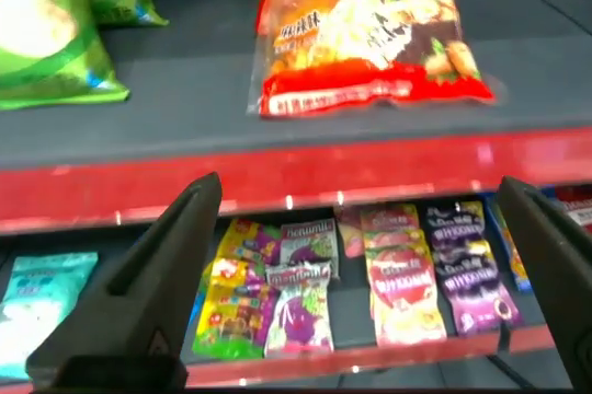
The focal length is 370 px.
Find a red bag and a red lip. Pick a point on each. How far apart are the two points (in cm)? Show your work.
Red bag: at (367, 54), depth ~ 25.6 cm
Red lip: at (345, 164), depth ~ 24.8 cm
Difference in the image plane ~ 8.1 cm
Depth difference = 25.6 - 24.8 = 0.8 cm
Straight-line distance = sqrt(difference in the image plane**2 + depth difference**2) = sqrt(8.1**2 + 0.8**2) = 8.1 cm
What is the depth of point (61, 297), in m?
0.562
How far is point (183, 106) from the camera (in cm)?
28.4
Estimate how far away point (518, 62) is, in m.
0.324
